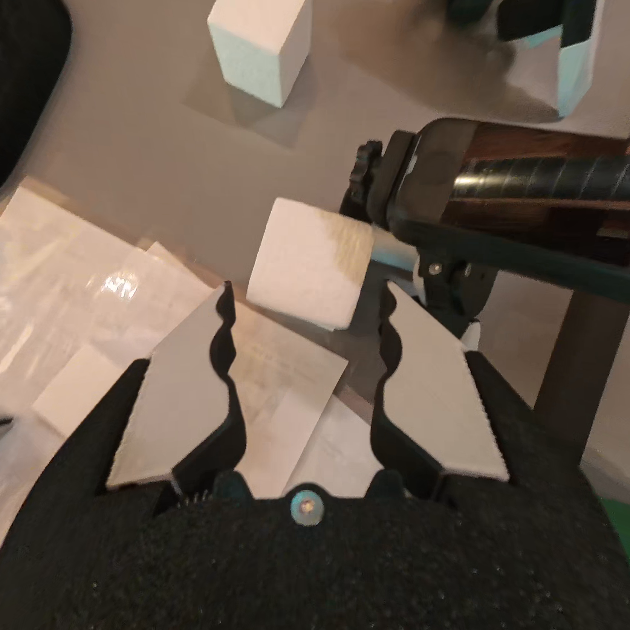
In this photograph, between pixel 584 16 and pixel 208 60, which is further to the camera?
pixel 208 60

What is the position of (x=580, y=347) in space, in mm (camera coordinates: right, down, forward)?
(207, 25, 242)

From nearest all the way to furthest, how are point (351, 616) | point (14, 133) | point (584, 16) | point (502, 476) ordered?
1. point (351, 616)
2. point (502, 476)
3. point (584, 16)
4. point (14, 133)

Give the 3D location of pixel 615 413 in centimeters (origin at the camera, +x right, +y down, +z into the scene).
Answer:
(23.4, 7.7, 24.2)

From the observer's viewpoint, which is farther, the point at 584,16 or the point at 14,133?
the point at 14,133

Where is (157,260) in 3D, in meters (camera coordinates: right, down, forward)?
(-0.120, -0.041, 0.228)

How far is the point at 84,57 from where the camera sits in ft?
0.746

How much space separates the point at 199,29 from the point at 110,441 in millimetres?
302

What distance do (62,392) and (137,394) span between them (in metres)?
0.202

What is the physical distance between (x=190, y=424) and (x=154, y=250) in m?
0.199

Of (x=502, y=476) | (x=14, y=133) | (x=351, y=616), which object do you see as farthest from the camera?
(x=14, y=133)

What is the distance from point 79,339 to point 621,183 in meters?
0.301

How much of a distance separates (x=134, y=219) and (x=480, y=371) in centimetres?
24.8

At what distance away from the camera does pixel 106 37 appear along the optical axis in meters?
0.228

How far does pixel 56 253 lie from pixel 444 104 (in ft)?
1.045

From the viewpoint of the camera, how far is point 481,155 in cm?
10.1

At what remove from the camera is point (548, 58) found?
0.796 ft

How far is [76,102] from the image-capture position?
0.744 feet

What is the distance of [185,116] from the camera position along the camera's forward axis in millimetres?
230

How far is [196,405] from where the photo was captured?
0.242 feet

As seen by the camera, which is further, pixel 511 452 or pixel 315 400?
pixel 315 400

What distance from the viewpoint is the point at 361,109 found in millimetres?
237

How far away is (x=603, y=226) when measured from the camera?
0.293 feet
